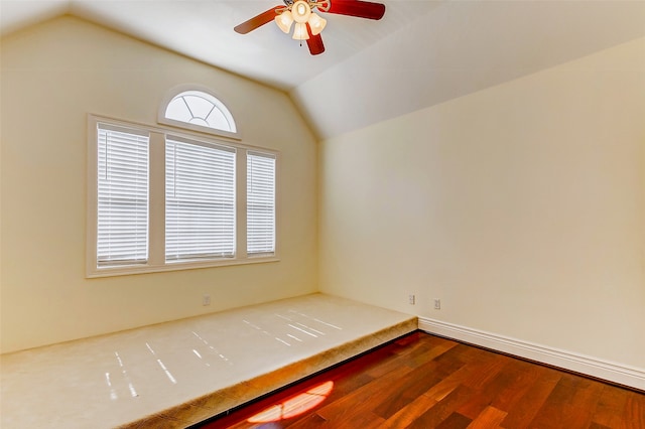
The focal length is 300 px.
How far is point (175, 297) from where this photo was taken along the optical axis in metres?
3.56

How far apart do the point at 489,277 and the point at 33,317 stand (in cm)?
438

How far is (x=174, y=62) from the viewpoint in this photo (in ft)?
11.8

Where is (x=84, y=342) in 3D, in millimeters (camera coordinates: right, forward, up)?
(-2258, 2861, -1217)

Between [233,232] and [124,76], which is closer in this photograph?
[124,76]

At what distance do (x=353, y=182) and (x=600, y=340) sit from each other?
3.12 metres

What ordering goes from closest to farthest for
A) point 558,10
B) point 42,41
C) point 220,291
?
point 558,10 → point 42,41 → point 220,291

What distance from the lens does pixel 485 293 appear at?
315cm

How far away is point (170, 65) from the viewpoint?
355 centimetres

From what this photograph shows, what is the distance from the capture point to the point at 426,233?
362 cm

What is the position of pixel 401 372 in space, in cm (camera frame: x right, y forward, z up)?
(69, 263, -138)

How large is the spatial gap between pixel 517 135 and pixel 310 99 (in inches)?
108

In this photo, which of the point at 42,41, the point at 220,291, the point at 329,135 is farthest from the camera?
the point at 329,135

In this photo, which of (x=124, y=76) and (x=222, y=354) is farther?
(x=124, y=76)

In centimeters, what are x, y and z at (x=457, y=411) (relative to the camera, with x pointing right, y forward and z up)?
(93, 208, -136)

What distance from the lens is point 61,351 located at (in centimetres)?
266

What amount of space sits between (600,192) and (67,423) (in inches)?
161

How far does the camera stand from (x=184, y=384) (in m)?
2.16

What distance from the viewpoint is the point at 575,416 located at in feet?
6.66

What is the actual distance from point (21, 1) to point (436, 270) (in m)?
4.51

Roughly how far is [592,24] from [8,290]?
17.6 ft

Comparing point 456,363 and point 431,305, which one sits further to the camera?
point 431,305

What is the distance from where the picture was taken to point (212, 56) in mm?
3641
